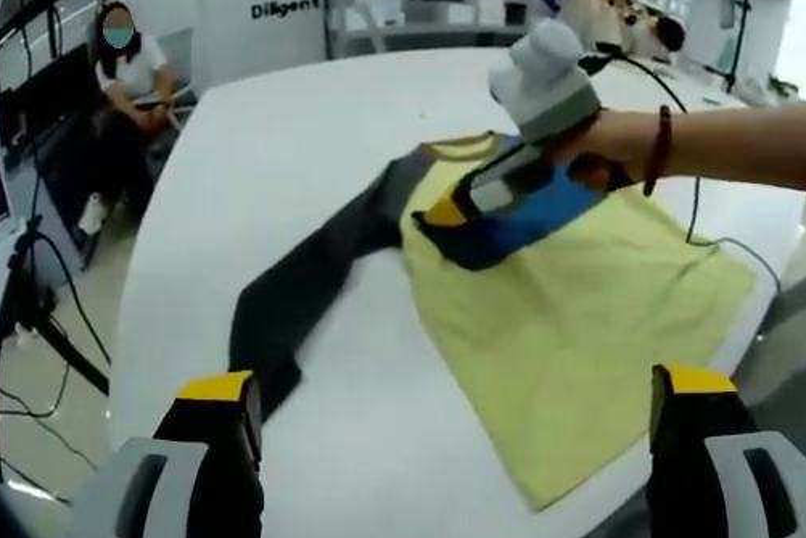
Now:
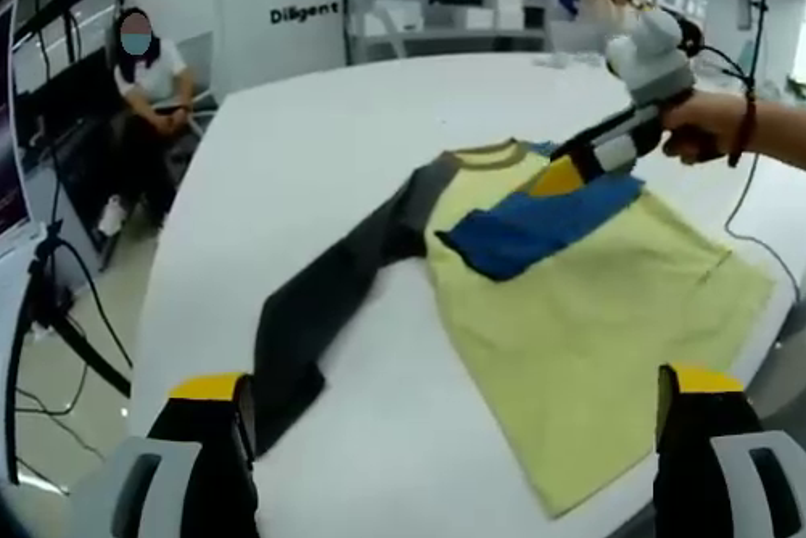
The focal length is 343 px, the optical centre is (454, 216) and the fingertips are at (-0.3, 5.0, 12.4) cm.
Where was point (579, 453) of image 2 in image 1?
[561, 444]
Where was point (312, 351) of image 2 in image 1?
[289, 344]
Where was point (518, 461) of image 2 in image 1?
[499, 453]
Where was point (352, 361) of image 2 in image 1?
[329, 353]
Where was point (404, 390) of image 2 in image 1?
[382, 382]
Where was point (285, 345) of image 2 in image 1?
[261, 338]
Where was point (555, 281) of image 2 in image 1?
[533, 271]
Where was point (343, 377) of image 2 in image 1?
[320, 370]
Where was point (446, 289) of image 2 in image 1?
[422, 279]
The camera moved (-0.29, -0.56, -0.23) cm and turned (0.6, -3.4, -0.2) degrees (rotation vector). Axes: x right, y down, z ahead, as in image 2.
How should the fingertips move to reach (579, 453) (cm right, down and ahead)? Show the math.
Match in image 1: (561, 444)
Lens distortion: too large to triangulate
Depth by eye ≈ 17.8 cm
Right of the camera ≈ 8.4 cm
Down from the camera ≈ 15.9 cm
From the fingertips = (right, down, depth) - fingertips = (8.4, 15.9, 17.8) - (-0.3, 5.0, 12.4) = (8.7, 10.9, 5.4) cm
Between the fingers? no
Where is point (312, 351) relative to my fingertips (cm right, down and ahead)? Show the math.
Match in image 1: (289, 344)
Lens distortion: too large to triangulate
Depth by eye ≈ 23.4 cm
Right of the camera ≈ -10.9 cm
Down from the camera ≈ 10.4 cm
From the fingertips = (right, down, depth) - fingertips = (-10.9, 10.4, 23.4) - (-0.3, 5.0, 12.4) = (-10.6, 5.4, 11.0) cm
Between the fingers? no
